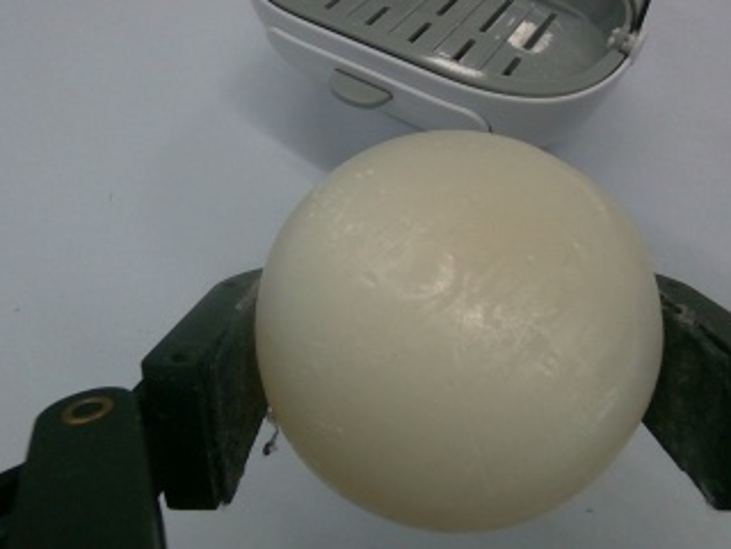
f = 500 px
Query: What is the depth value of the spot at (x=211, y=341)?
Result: 7 centimeters
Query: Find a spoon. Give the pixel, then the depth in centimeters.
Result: no spoon in view
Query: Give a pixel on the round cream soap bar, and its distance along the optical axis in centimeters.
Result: (x=460, y=328), 6 centimeters
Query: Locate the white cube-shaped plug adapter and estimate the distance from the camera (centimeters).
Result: no white cube-shaped plug adapter in this image
